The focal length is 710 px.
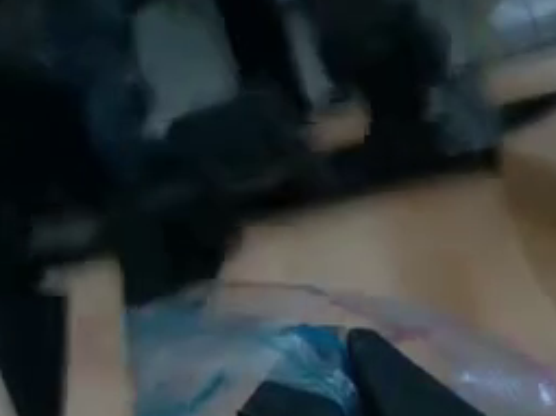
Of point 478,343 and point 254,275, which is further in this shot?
point 254,275

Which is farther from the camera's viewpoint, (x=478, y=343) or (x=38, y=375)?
(x=478, y=343)

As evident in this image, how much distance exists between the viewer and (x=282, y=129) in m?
0.235

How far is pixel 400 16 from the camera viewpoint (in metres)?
0.544

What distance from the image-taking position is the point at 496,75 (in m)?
0.710

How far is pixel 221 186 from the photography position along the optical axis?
0.243 m

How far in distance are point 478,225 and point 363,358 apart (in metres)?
0.453

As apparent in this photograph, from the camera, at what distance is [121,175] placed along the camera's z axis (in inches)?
9.80

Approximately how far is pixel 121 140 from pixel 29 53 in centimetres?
4.5

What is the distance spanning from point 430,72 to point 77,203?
1.287 ft

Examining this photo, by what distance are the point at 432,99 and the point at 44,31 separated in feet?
1.473

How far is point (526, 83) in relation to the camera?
671mm

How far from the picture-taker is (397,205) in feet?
1.894

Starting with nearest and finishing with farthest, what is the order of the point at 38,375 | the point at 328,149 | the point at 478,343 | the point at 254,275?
the point at 38,375
the point at 478,343
the point at 254,275
the point at 328,149

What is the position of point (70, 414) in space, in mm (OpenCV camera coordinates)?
(-143, 142, 478)

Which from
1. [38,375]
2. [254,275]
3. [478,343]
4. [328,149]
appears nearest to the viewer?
[38,375]

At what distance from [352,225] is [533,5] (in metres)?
2.697

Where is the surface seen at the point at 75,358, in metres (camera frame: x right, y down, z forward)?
(-0.155, 0.115, 0.533)

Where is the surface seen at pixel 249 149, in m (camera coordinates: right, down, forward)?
(-0.009, -0.018, 0.227)

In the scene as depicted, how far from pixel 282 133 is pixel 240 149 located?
0.016 meters

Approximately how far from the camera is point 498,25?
2898 mm

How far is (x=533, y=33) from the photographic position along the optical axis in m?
2.730
